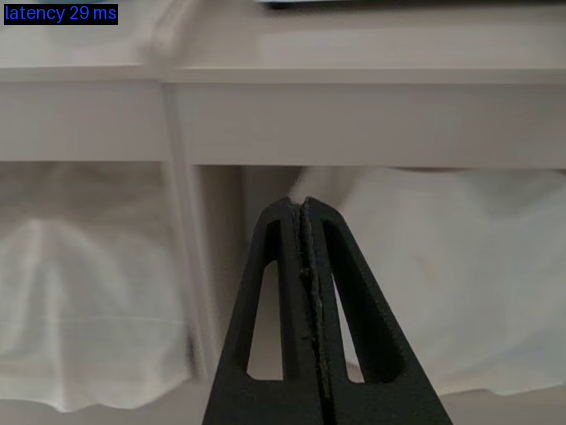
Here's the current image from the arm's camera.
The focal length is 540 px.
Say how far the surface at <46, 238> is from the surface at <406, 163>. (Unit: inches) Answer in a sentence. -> The surface at <406, 163> lies at a distance from the surface at <46, 238> of about 20.3 inches.
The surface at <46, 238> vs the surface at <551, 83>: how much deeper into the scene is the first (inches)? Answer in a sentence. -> Measured from the camera, the surface at <46, 238> sits behind the surface at <551, 83> by 11.0 inches.
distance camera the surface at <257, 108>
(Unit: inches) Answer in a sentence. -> Along the camera's viewing axis, the surface at <257, 108> is 20.0 inches out.
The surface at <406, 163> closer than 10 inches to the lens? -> Nope
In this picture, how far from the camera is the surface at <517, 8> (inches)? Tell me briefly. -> The camera depth at the surface at <517, 8> is 23.1 inches.
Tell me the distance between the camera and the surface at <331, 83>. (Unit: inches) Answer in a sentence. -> Relative to the camera, the surface at <331, 83> sits at a depth of 19.3 inches.
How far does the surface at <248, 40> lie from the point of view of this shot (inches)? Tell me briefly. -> The surface at <248, 40> is at a depth of 20.9 inches.
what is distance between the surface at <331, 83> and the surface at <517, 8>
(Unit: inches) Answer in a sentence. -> The Euclidean distance from the surface at <331, 83> to the surface at <517, 8> measures 9.6 inches.
